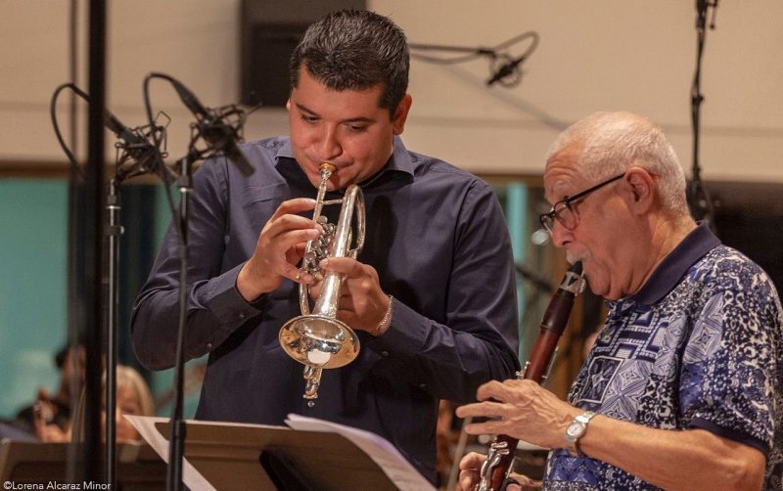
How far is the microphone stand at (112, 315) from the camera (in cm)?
356.6
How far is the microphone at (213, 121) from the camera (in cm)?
332.6
